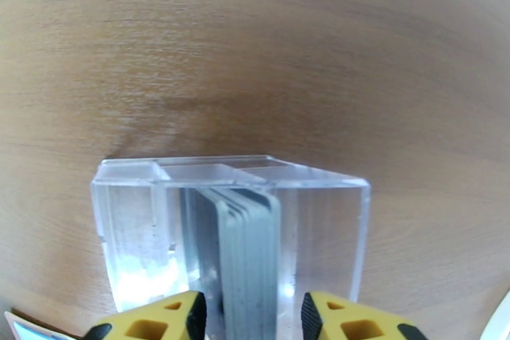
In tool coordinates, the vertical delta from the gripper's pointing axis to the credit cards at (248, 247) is 2.8 cm up.
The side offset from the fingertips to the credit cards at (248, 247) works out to 0.6 cm to the left.
